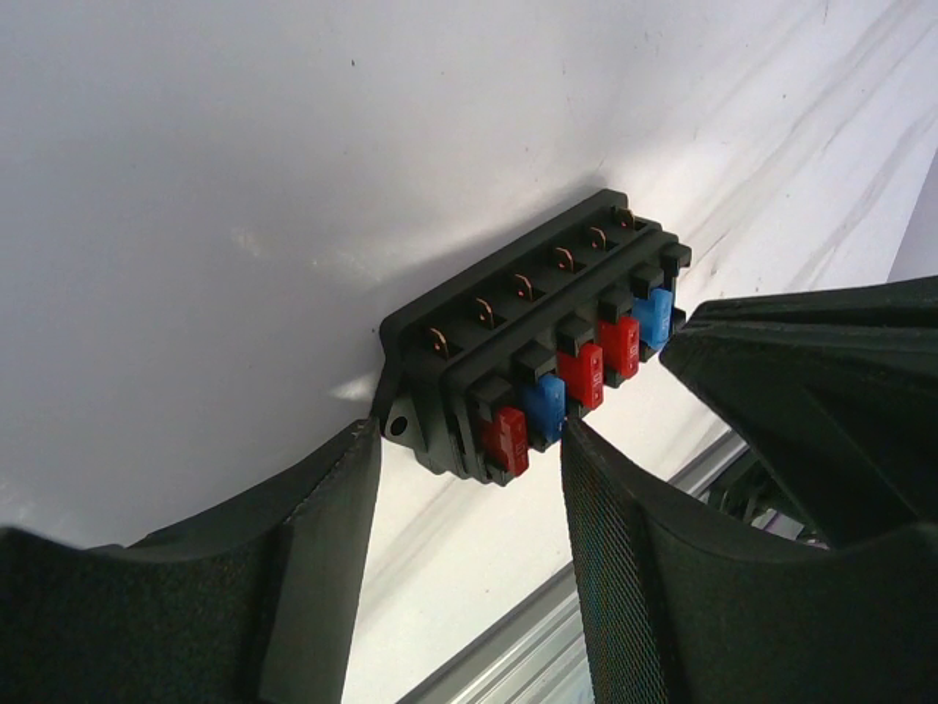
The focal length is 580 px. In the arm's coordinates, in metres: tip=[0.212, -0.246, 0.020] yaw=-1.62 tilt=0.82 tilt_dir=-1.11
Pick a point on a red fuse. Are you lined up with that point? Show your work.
Red fuse: pixel (581, 373)
Where the gripper would land if lowered vertically: (444, 423)
Error right in the picture ≈ 0.030 m
Error up in the picture ≈ 0.012 m
Picture right, in the arm's axes = (cos(yaw), sin(yaw)) = (cos(-1.62), sin(-1.62)) = (-0.049, -0.999)
Picture up, in the arm's axes = (-sin(yaw), cos(yaw)) = (0.999, -0.049)
Move = error right × picture right + error up × picture up = 0.030 × (-0.049, -0.999) + 0.012 × (0.999, -0.049) = (0.011, -0.031) m
Target = tip + move = (0.212, -0.246) + (0.011, -0.031) = (0.223, -0.277) m
Distance to move = √(0.011² + (-0.031)²) = 0.033 m
Lined up (within 0.02 m)? 0.033 ≥ 0.02, so no
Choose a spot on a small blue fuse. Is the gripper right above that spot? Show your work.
Small blue fuse: pixel (652, 311)
Where the gripper would land if lowered vertically: (444, 423)
Error right in the picture ≈ 0.061 m
Error up in the picture ≈ 0.019 m
Picture right, in the arm's axes = (cos(yaw), sin(yaw)) = (cos(-1.62), sin(-1.62)) = (-0.049, -0.999)
Picture up, in the arm's axes = (-sin(yaw), cos(yaw)) = (0.999, -0.049)
Move = error right × picture right + error up × picture up = 0.061 × (-0.049, -0.999) + 0.019 × (0.999, -0.049) = (0.016, -0.062) m
Target = tip + move = (0.212, -0.246) + (0.016, -0.062) = (0.228, -0.308) m
Distance to move = √(0.016² + (-0.062)²) = 0.064 m
Lined up (within 0.02 m)? 0.064 ≥ 0.02, so no
